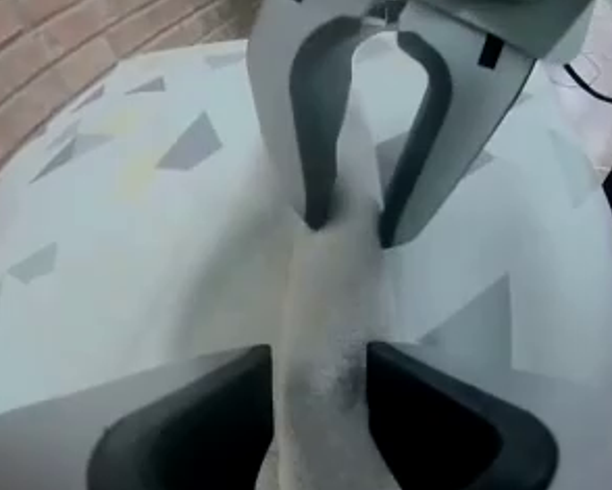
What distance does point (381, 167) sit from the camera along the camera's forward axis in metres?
0.19

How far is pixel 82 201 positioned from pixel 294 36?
0.783ft

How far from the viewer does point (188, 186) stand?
0.22 metres

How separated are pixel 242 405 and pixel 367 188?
10.7cm

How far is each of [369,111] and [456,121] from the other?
0.15 m

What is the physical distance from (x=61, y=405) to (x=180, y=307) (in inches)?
3.46

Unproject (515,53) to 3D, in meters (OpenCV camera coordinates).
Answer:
(0.068, -0.060, 0.077)

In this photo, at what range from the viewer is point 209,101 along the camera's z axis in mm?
293

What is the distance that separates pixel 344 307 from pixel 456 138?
78mm

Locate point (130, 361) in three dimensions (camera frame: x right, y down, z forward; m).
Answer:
(-0.091, 0.063, 0.152)

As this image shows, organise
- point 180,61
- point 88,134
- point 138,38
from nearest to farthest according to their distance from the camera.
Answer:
point 88,134
point 180,61
point 138,38

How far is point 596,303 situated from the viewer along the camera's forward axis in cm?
12.1

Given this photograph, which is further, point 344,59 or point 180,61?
point 180,61

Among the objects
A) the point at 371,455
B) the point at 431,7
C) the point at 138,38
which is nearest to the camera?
the point at 431,7

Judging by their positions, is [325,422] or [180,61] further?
[180,61]

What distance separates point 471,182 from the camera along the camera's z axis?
0.571 feet

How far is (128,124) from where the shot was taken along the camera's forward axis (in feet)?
0.99

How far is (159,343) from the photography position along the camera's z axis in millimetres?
156

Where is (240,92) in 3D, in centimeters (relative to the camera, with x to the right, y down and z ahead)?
(-6.9, -15.3, 29.1)

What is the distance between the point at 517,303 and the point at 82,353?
0.23m

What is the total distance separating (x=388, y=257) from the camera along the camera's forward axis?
159 mm

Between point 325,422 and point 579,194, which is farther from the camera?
point 579,194

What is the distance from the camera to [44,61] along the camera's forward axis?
32.3cm
